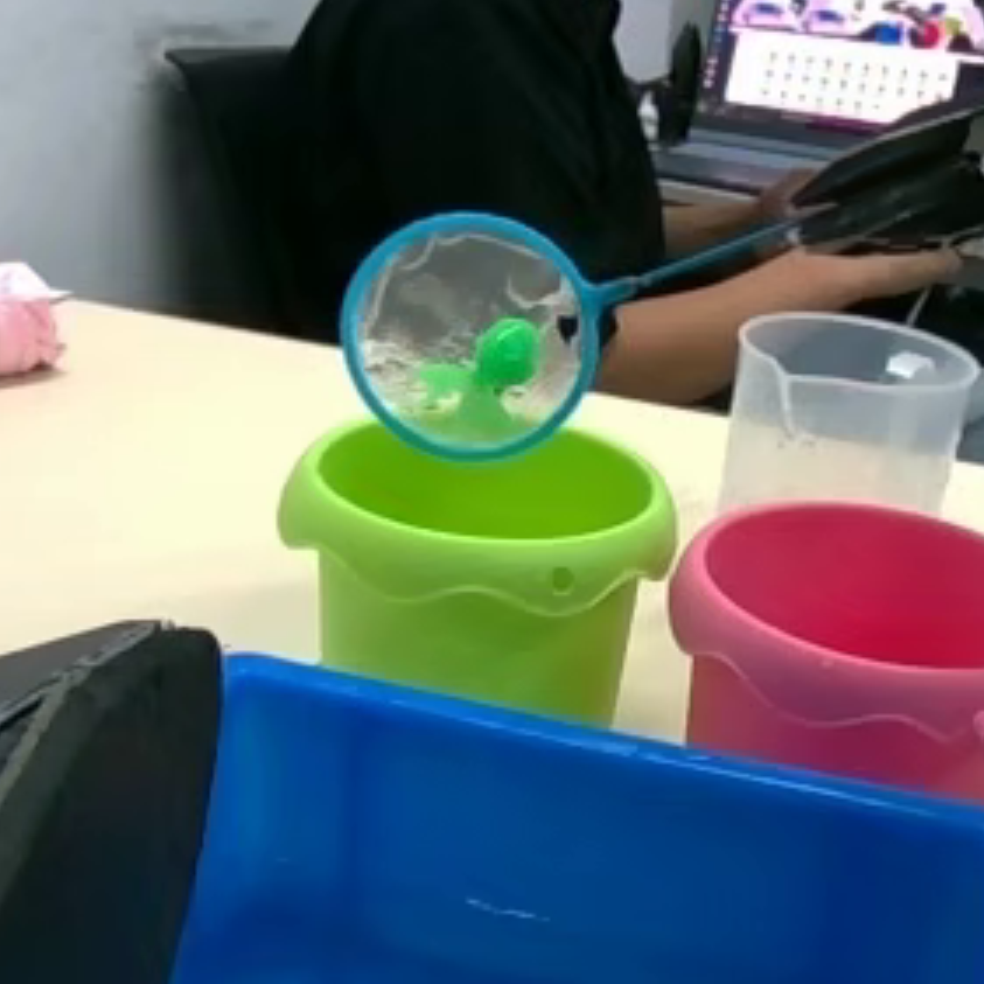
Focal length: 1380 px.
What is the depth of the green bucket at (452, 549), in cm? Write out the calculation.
True size ~ 10.1 cm
Endpoints: (282, 513), (635, 588)
Size in pixels = sqrt((635 - 282)**2 + (588 - 513)**2) = 361 px
Distance from the camera = focal length * true size / size in pixels = 1380 * 10.1 / 361 = 38.6 cm
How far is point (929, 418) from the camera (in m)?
0.46
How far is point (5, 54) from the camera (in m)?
0.85
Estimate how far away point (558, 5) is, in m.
1.00
